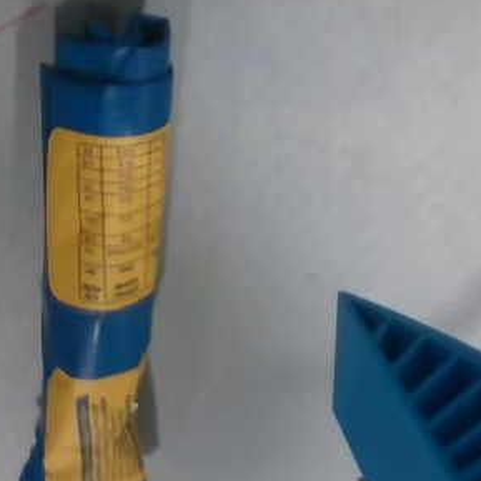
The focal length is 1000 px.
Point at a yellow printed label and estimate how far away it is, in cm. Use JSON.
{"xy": [107, 183], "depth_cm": 25.7}
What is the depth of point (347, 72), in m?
0.283
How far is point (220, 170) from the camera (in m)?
0.294
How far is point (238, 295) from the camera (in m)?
0.312
